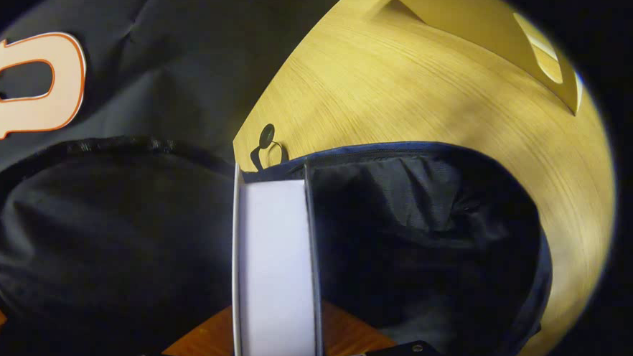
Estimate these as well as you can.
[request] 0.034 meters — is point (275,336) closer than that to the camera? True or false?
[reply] false
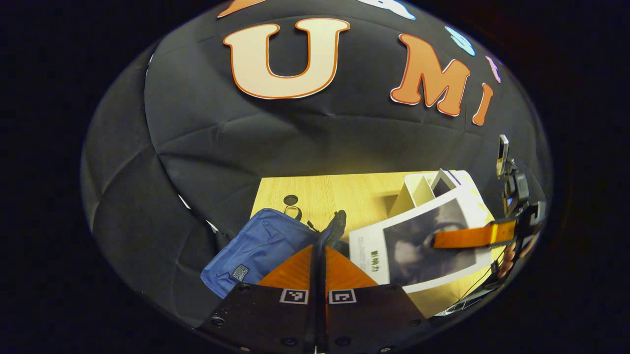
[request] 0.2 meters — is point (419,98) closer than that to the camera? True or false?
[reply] false
